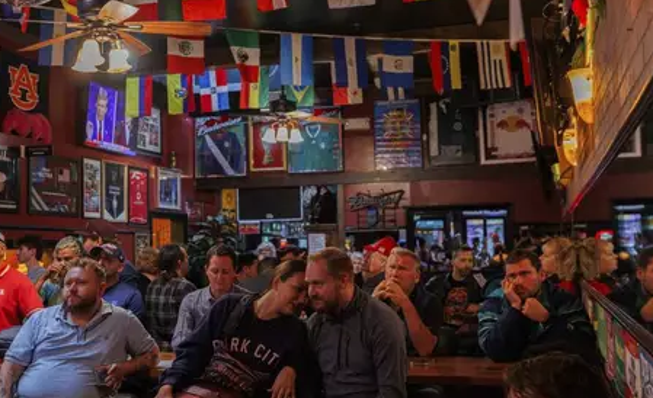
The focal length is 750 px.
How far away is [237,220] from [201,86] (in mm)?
4471

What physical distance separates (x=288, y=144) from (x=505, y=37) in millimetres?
6188

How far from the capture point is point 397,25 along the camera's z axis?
11.0m

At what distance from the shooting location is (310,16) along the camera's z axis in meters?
10.6

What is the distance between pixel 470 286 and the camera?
23.6ft

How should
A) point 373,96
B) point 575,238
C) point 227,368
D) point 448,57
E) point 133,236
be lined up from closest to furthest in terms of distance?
point 227,368 → point 575,238 → point 448,57 → point 133,236 → point 373,96

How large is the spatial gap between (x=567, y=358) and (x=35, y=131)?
968 centimetres

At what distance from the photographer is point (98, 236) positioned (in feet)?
37.6

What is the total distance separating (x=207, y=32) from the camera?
742 cm

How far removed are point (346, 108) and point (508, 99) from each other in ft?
10.6

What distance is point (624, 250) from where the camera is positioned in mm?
3629

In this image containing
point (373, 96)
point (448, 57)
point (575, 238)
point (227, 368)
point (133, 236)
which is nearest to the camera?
point (227, 368)

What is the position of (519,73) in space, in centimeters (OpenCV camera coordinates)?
(344, -224, 1354)

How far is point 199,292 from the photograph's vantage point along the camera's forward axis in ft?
17.6

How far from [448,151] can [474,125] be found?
72 cm

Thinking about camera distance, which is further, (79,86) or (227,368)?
(79,86)

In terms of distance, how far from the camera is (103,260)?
636cm

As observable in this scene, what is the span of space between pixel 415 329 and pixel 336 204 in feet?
36.1

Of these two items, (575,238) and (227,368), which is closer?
(227,368)

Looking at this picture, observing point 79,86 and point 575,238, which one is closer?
point 575,238

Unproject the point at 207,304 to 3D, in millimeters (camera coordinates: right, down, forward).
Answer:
(-845, 747, 5288)

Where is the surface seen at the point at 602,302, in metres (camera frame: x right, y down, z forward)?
(1.71, 0.64, 4.77)

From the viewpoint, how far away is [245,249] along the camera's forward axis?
16.0 m
